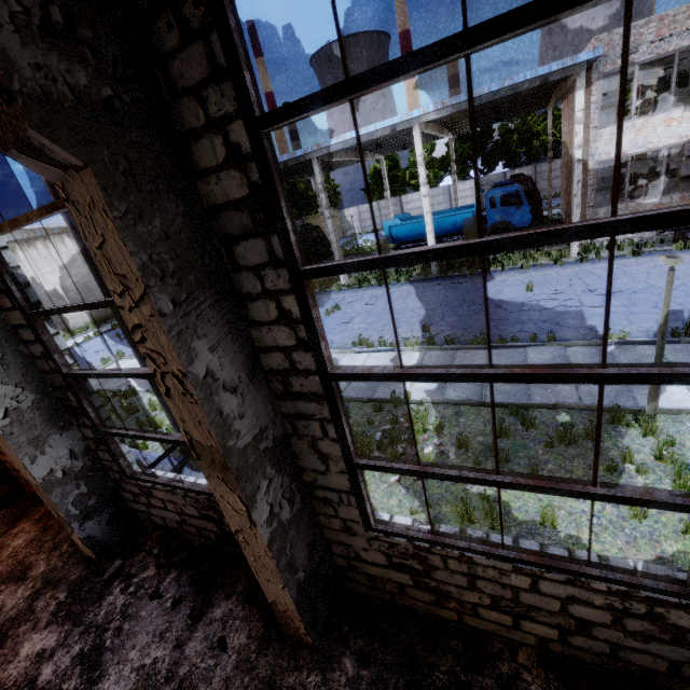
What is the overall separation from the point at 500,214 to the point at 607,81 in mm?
10673

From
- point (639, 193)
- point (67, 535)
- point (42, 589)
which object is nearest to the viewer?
point (42, 589)

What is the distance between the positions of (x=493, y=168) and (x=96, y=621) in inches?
1894

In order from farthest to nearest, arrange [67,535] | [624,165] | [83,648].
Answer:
1. [624,165]
2. [67,535]
3. [83,648]

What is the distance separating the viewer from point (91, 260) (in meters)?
5.23

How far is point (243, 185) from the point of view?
261cm

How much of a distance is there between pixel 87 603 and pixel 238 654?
117 inches

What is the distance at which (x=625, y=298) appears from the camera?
11.9 meters

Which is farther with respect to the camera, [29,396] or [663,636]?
[29,396]

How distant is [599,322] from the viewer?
10.7 m

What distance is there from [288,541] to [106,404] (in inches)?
525

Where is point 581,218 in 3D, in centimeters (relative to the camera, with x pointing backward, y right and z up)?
(-1877, 1287, 689)

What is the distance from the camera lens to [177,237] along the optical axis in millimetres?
2582

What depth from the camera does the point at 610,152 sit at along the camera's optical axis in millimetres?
16172

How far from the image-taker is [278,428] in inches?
141

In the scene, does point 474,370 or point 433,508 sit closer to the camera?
point 474,370

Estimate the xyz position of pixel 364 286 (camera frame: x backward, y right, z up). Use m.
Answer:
(-21.16, 1.22, 3.60)

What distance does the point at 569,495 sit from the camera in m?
2.76

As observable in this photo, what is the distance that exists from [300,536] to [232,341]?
93.7 inches

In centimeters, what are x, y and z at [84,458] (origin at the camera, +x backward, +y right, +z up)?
(-588, -443, -194)

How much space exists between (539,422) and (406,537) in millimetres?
4751

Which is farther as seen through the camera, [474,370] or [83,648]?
[83,648]

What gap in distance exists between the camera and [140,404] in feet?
42.9
